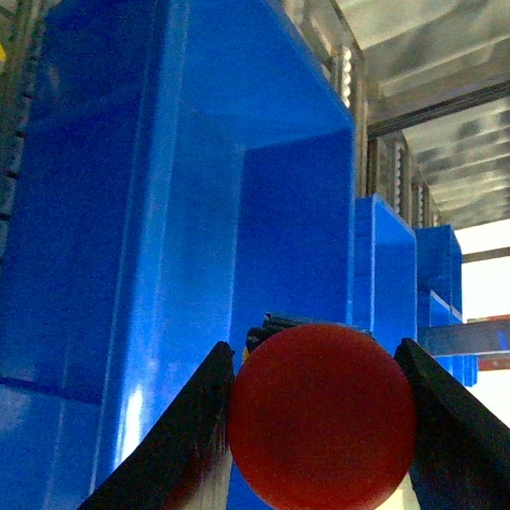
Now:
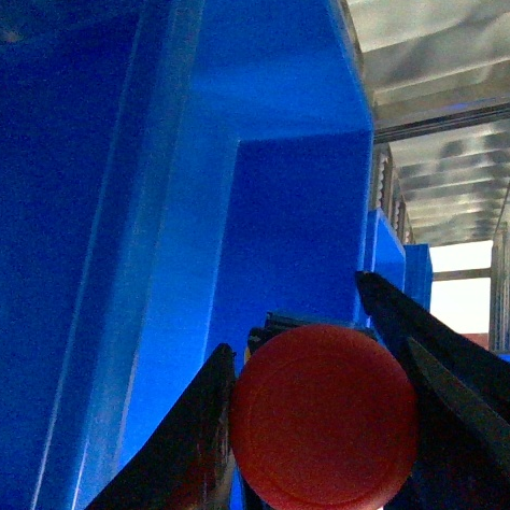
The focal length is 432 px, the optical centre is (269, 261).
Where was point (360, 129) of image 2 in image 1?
[342, 130]
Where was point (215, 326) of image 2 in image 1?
[236, 308]
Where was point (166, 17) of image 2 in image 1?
[154, 91]
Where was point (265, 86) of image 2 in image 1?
[255, 104]
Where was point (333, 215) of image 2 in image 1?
[325, 205]
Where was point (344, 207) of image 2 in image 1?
[335, 196]
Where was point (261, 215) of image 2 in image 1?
[267, 211]
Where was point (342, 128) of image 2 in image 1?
[327, 130]
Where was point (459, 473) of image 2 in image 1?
on the gripper
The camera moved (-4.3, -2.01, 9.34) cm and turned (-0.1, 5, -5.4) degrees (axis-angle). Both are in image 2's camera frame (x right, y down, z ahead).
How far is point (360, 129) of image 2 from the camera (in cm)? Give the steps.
Match in image 1: (342, 130)
Lens distortion: small
Without the rotation = (342, 130) rotated by (0.1, -5, 5.4) degrees = (316, 136)
Disparity in x = 316 - 360 = -44 px
Pixels from centre = 316 - 269 = 47 px
Depth = (focal length * move right - pixels from centre * move ahead) / disparity = (432 * (-4.3) - 47 * 9.34) / (-44) = (-1857.6 - 438.98) / (-44) = -2296.58 / (-44) = 52.2 cm
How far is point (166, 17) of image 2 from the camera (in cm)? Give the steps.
Match in image 1: (154, 91)
Lens distortion: small
Without the rotation = (154, 91) rotated by (0.1, -5, 5.4) degrees = (130, 74)
Disparity in y = 74 - 17 = 57 px
Pixels from centre = 74 - 261 = -187 px
Depth = (focal length * move down - pixels from centre * move ahead) / disparity = (432 * (-2.01) - (-187) * 9.34) / 57 = (-868.32 - (-1746.58)) / 57 = 878.26 / 57 = 15.4 cm
